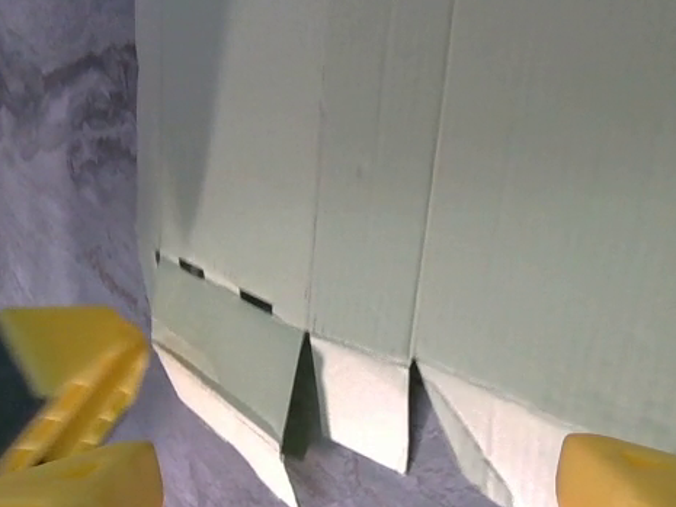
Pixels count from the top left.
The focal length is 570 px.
The z-distance from the camera to the spot at pixel (x=214, y=128) is 23.9 cm.
Of the spot at pixel (x=569, y=375) and the spot at pixel (x=111, y=84), the one with the larger depth is the spot at pixel (x=111, y=84).
From the look of it, the spot at pixel (x=372, y=127) is 17.8 cm from the camera.
In this image, the depth of the spot at pixel (x=657, y=205) is roughly 12.2 cm.
From the lens, the spot at pixel (x=7, y=135) is about 43.2 cm away.
The estimated depth of the spot at pixel (x=339, y=236) from the camera is 19.4 cm.
